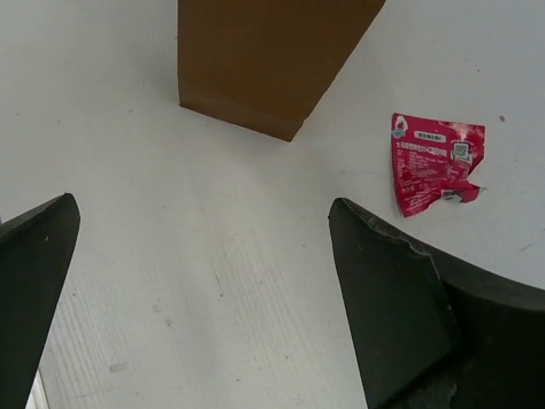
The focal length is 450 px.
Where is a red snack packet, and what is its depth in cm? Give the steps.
Location: (435, 152)
Edges: (393, 165), (476, 165)
Size in the image = 476 - 393 = 83 px
Physical size ~ 8.1 cm
Distance from the camera = focal length * physical size / size in the image = 450 * 8.1 / 83 = 43.9 cm
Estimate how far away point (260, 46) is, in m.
0.289
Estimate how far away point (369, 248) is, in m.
0.112
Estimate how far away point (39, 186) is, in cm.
39.1
